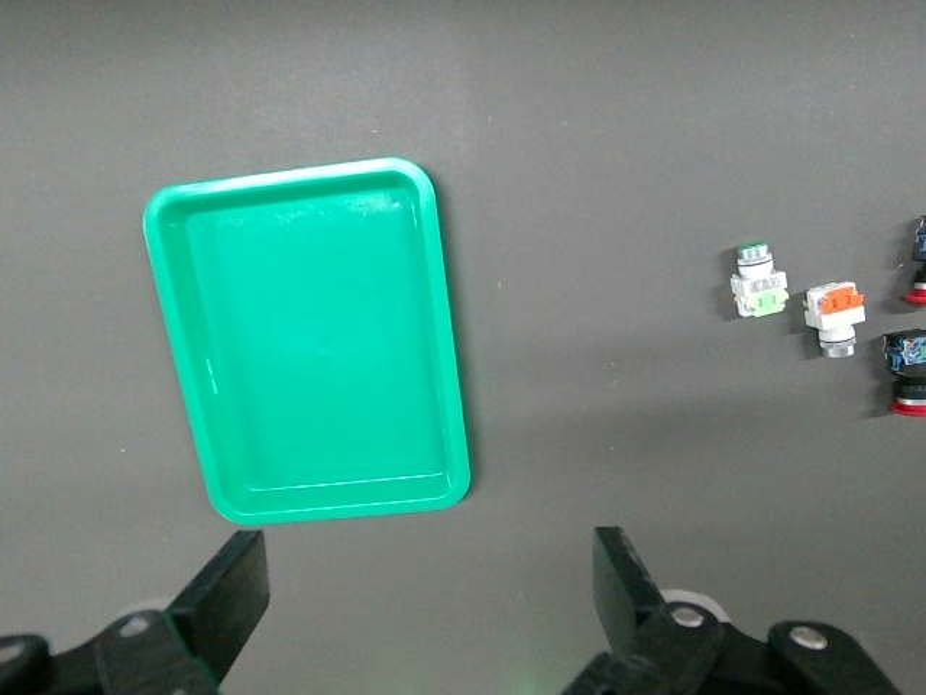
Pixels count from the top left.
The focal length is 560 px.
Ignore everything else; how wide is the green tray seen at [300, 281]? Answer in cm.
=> about 27 centimeters
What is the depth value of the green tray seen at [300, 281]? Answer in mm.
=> about 535 millimeters
